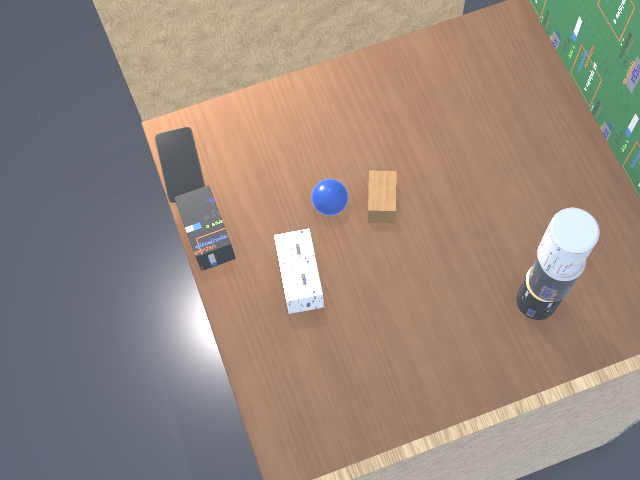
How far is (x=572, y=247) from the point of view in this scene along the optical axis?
140.1cm

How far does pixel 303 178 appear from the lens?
71.90 inches

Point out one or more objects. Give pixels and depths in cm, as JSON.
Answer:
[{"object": "phone", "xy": [179, 162], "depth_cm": 183.9}, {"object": "block", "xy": [382, 196], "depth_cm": 174.6}]

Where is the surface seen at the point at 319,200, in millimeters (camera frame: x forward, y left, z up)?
(1742, 1, 73)

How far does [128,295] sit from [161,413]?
0.359m

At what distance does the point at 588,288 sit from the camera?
1723mm

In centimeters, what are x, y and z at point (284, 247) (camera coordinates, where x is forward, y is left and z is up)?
(169.3, 6.4, -1.3)

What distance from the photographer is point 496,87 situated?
6.201 feet

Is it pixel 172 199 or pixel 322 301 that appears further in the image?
pixel 172 199

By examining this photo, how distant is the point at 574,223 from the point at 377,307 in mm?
438

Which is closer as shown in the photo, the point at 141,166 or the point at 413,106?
the point at 413,106

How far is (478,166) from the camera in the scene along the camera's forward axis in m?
1.824

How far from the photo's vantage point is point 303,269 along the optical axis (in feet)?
5.499

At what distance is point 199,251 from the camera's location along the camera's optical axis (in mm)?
1696

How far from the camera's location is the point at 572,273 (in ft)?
4.890

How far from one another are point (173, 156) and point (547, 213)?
72.7 cm

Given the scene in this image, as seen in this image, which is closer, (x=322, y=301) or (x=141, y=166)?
(x=322, y=301)

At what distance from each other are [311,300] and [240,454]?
97.6 cm
